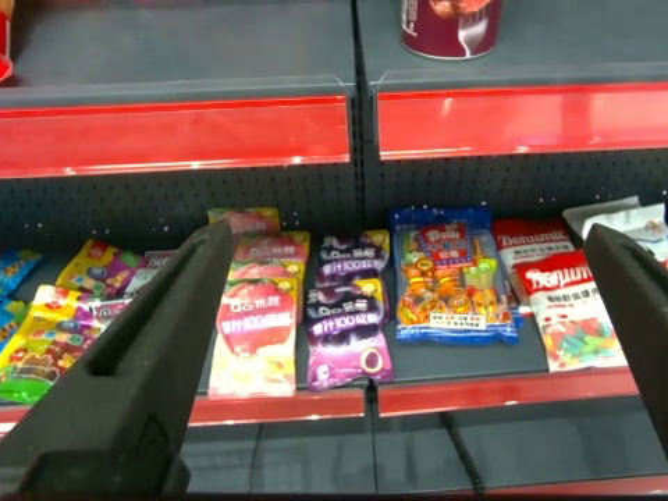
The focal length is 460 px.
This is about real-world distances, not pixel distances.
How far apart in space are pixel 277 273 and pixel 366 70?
16.79 inches

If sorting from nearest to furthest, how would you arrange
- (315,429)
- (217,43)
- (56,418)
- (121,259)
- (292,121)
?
(56,418) < (292,121) < (217,43) < (121,259) < (315,429)

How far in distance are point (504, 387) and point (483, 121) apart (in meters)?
0.418

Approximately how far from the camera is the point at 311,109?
27.1 cm

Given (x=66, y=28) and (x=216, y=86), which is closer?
(x=216, y=86)

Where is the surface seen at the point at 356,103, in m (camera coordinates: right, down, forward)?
(0.015, -0.090, 0.279)

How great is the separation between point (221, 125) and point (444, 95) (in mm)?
133

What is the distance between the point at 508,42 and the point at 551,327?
421mm

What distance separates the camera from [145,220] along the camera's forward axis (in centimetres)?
77.1

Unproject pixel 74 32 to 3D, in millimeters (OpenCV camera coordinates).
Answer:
(-192, -163, 363)

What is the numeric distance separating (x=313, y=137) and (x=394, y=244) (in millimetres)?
425

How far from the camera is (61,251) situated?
0.797 m

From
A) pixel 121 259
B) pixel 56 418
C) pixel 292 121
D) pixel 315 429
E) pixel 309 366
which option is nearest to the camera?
pixel 56 418

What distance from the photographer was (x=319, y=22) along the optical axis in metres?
0.341

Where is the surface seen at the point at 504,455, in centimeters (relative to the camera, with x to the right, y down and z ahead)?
(34.4, 41.4, 87.5)

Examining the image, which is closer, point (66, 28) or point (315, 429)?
point (66, 28)

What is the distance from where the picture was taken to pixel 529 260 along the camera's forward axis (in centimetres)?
65.2

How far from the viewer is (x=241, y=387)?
0.592 meters

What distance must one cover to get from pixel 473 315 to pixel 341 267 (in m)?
0.208

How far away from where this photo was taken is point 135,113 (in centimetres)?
28.0

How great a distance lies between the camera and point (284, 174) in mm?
696

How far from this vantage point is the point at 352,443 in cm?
91.8

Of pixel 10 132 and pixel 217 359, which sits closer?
pixel 10 132
